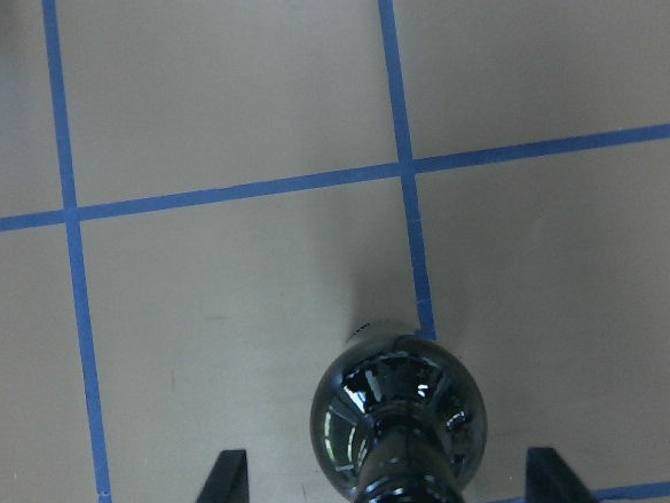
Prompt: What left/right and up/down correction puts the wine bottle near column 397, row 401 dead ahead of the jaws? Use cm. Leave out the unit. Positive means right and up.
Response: 0.7, 1.1

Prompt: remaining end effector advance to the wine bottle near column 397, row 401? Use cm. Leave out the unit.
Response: 2.8

